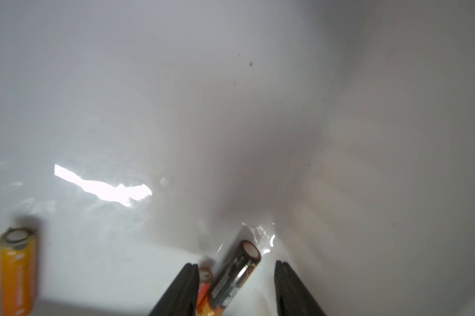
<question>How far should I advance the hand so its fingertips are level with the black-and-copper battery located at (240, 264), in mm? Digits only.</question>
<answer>8</answer>
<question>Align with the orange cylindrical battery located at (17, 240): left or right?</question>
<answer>left</answer>
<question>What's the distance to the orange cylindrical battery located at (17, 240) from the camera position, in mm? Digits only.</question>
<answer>80</answer>
